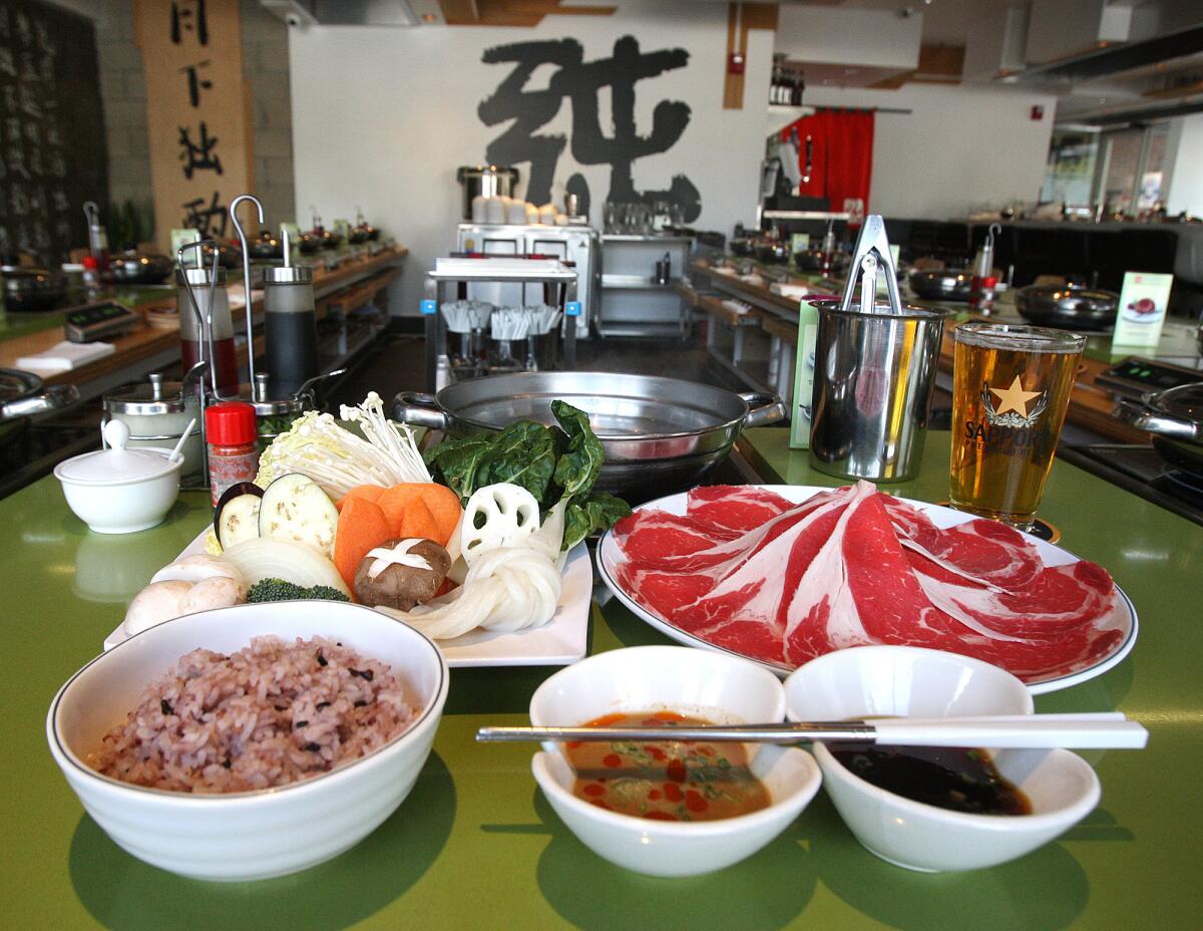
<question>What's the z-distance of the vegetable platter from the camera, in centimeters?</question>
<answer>55.2 cm</answer>
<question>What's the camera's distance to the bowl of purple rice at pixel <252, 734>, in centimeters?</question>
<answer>39.4 cm</answer>
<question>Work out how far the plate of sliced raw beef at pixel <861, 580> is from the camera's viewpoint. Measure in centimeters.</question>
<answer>53.4 cm</answer>
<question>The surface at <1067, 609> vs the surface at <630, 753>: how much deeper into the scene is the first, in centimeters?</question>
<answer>12.0 cm</answer>
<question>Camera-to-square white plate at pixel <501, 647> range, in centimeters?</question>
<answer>48.6 cm</answer>
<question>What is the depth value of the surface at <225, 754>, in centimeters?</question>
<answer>39.2 cm</answer>
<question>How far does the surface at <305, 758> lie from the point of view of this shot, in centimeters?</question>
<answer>39.2 cm</answer>
